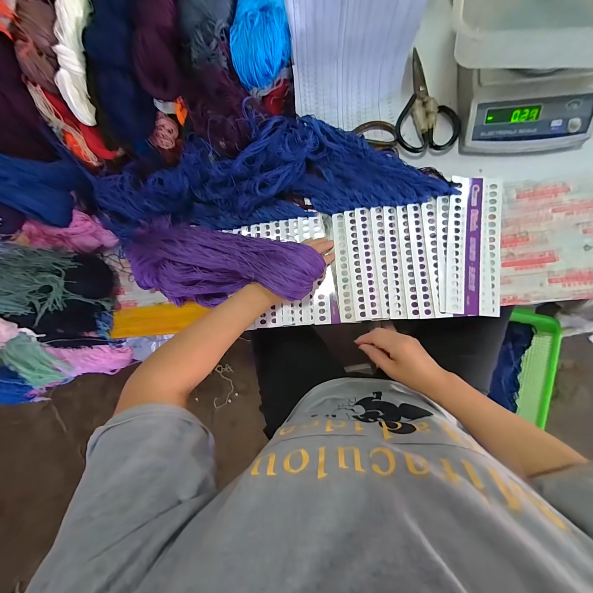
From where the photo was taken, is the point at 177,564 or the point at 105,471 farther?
the point at 105,471

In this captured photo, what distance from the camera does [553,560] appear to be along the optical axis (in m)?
0.161

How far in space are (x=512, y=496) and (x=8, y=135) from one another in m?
0.850

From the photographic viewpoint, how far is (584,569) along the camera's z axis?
0.534 feet

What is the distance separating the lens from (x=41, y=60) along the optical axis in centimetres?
37.9

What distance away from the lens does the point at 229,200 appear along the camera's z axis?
0.500 metres

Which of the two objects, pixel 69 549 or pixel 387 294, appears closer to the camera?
pixel 69 549

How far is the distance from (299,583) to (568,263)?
1.852ft

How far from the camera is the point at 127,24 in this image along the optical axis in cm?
36.7

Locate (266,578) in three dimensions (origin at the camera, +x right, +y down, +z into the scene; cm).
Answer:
(-1.9, 17.8, 16.1)

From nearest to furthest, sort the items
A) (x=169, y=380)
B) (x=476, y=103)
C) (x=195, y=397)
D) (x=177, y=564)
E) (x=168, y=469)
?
(x=177, y=564), (x=168, y=469), (x=169, y=380), (x=476, y=103), (x=195, y=397)

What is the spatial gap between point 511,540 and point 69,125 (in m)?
0.788

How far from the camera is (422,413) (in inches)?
12.77

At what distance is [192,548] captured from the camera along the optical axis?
0.604ft

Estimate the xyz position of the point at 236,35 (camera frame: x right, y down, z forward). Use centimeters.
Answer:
(-8.9, -38.2, 37.4)

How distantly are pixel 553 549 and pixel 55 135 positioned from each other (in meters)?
0.822

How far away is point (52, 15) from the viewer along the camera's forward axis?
378 mm

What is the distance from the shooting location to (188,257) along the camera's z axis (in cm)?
45.3

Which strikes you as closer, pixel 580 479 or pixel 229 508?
pixel 229 508

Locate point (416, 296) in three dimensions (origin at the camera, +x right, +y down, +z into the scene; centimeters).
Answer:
(21.0, -0.1, 44.7)

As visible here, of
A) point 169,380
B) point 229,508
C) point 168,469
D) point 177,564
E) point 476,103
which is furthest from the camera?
point 476,103

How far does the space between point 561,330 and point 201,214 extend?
1164 millimetres

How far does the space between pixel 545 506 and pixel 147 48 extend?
705 mm
